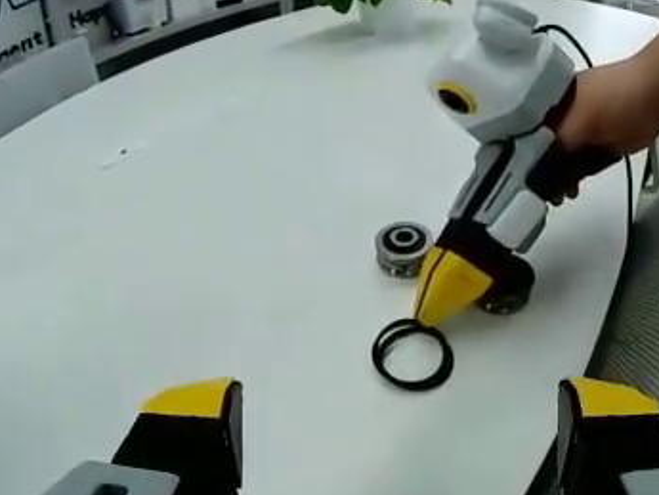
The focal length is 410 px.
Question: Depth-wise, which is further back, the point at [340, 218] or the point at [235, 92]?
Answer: the point at [235, 92]

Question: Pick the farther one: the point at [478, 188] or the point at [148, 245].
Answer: the point at [148, 245]

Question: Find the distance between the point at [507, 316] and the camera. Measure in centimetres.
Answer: 24.2cm

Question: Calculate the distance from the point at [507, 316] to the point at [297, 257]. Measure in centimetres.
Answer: 16.1cm

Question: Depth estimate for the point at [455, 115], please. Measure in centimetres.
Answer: 23.7cm

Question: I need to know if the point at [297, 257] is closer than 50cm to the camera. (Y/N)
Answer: Y

